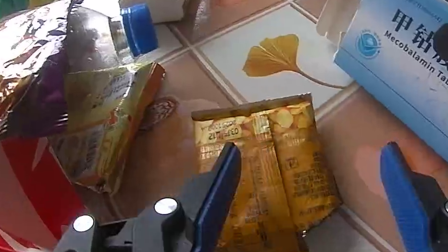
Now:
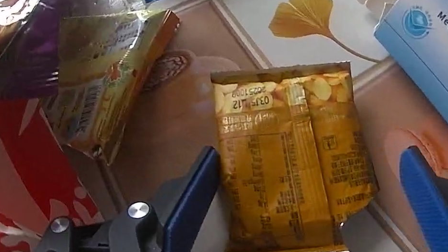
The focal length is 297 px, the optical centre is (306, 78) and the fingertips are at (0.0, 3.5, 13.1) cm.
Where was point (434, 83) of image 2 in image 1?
[392, 99]
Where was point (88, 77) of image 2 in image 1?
[89, 124]
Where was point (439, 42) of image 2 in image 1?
[390, 58]
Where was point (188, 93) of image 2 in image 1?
[176, 132]
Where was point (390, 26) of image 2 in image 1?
[347, 52]
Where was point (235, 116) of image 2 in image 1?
[210, 145]
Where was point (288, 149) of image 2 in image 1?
[255, 170]
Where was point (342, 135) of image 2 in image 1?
[302, 156]
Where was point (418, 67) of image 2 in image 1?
[377, 84]
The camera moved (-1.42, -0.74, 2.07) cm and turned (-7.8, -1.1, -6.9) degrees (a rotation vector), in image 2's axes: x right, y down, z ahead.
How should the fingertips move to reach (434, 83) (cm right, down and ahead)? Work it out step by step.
Same point in image 1: (392, 99)
Lens distortion: too large to triangulate
Depth by eye ≈ 14.8 cm
Right of the camera ≈ 6.8 cm
Down from the camera ≈ 0.3 cm
Offset = (right, down, depth) − fingertips = (6.8, 0.3, 14.8) − (0.0, 3.5, 13.1) = (6.8, -3.2, 1.7) cm
Between the fingers? no
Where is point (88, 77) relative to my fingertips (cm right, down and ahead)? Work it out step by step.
Same point in image 1: (89, 124)
Lens distortion: too large to triangulate
Depth by eye ≈ 11.4 cm
Right of the camera ≈ -10.5 cm
Down from the camera ≈ -0.1 cm
Offset = (right, down, depth) − fingertips = (-10.5, -0.1, 11.4) − (0.0, 3.5, 13.1) = (-10.5, -3.6, -1.7) cm
Between the fingers? no
